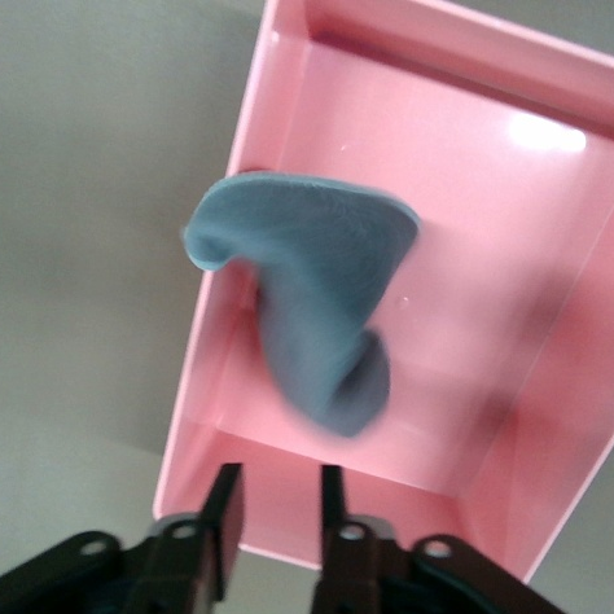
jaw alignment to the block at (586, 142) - block not found
the dark grey cloth at (314, 298) above/below tool axis (wrist cam) - 52 mm up
